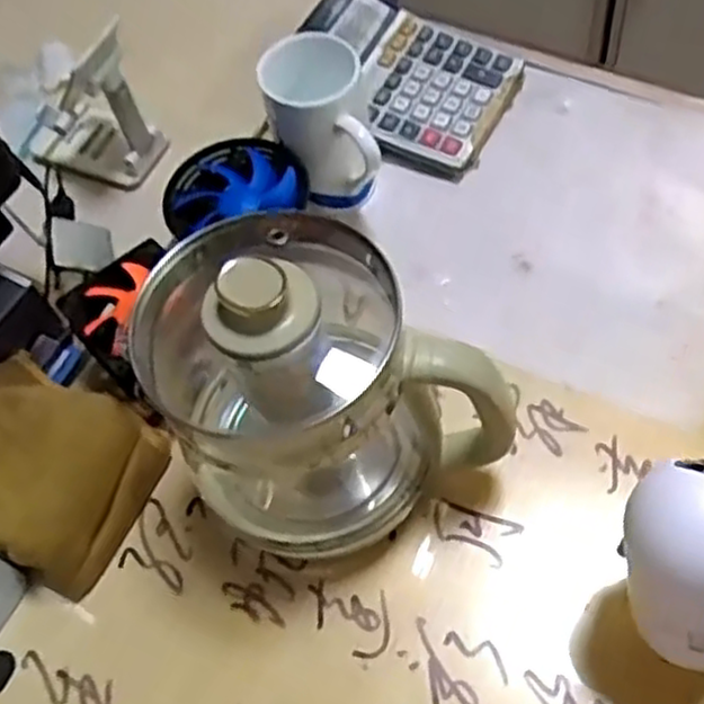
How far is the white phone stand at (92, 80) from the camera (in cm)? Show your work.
Endpoints: (121, 51), (30, 155)
Actual span: about 11.1 cm
Span in the image = sqrt((121 - 30)^2 + (155 - 51)^2) = 138 px
Focal length: about 810 px
Distance = focal length * actual span / span in the image = 810 * 11.1 / 138 = 65.2 cm
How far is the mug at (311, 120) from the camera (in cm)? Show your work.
Endpoints: (297, 32), (345, 209)
Actual span: about 14.0 cm
Span in the image = sqrt((345 - 297)^2 + (209 - 32)^2) = 183 px
Distance = focal length * actual span / span in the image = 810 * 14.0 / 183 = 62.0 cm
